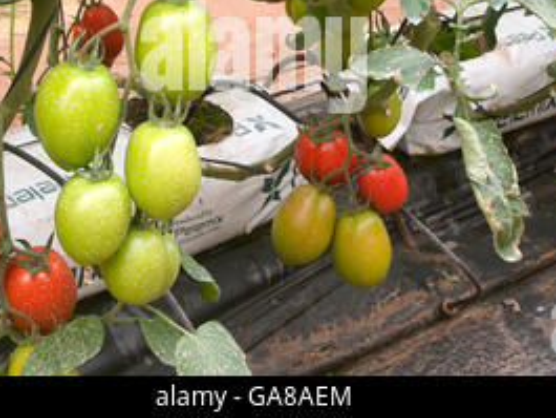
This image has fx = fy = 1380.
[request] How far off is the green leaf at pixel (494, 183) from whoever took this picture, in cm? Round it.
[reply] 78 cm
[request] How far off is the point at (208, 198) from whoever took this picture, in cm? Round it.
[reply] 120 cm
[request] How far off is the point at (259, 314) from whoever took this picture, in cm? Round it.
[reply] 120 cm
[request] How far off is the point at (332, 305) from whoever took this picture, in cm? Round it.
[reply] 122 cm
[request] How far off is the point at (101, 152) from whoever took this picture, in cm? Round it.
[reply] 71 cm
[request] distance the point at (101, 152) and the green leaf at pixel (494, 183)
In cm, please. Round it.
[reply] 23 cm
